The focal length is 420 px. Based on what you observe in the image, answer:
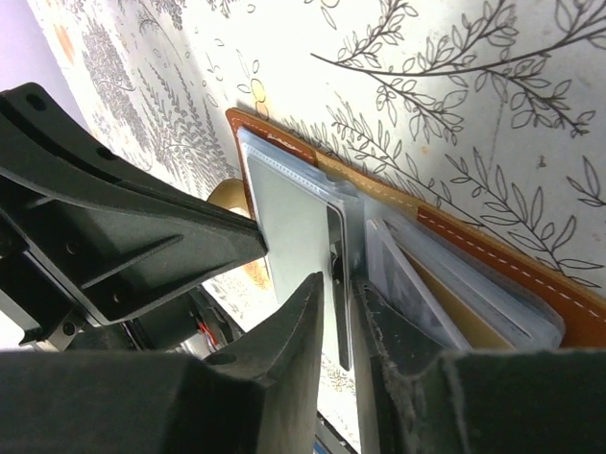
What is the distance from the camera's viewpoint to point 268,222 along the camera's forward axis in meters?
0.178

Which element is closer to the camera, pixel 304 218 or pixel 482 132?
pixel 482 132

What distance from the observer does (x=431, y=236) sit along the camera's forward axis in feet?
0.355

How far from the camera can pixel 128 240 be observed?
184 millimetres

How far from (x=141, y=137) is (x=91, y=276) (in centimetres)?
20.2

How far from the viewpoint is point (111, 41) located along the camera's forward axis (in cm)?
29.4

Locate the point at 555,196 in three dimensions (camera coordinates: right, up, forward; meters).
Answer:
(0.049, 0.006, 0.077)

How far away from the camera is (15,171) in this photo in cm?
15.8

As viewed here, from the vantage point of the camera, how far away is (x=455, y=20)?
0.258 ft

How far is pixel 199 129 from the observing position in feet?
0.752

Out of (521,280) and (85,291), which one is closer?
(521,280)

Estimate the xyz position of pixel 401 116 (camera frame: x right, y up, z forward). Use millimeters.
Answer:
(25, 27, 102)

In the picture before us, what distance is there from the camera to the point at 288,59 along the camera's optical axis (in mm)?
131

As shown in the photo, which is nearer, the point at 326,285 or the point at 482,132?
the point at 482,132

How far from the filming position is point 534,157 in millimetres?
77

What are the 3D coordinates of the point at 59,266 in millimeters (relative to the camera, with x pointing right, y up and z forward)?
(-99, -16, 177)

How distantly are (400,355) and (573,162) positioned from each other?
1.86 inches

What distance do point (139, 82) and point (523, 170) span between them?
26.6 centimetres

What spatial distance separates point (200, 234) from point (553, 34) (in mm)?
147

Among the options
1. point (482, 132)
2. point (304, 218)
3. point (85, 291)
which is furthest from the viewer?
point (85, 291)

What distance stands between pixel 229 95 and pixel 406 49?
0.341 feet

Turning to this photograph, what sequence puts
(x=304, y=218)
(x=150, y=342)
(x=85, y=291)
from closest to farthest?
(x=304, y=218) < (x=85, y=291) < (x=150, y=342)

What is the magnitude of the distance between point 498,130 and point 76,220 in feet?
0.547
